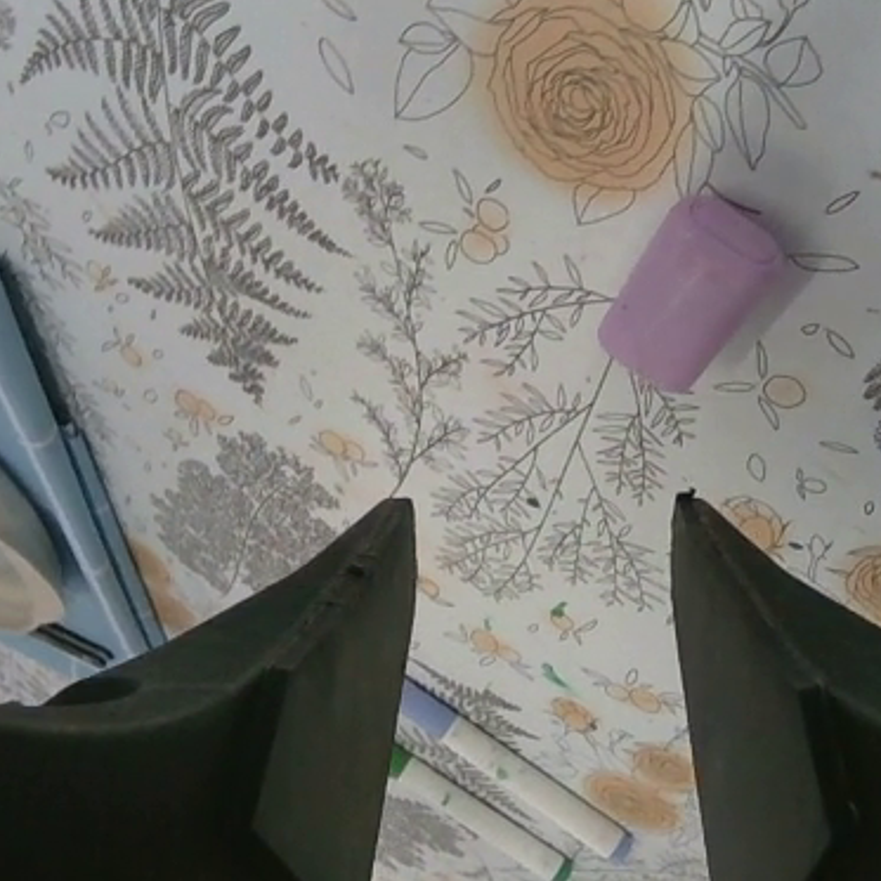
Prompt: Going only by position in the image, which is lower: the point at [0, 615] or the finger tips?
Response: The point at [0, 615].

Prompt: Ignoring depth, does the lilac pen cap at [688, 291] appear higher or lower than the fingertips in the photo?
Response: Higher.

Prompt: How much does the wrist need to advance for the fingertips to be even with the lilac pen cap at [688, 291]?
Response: 5.2 cm.

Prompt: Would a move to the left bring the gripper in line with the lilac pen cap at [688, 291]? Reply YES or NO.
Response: NO.

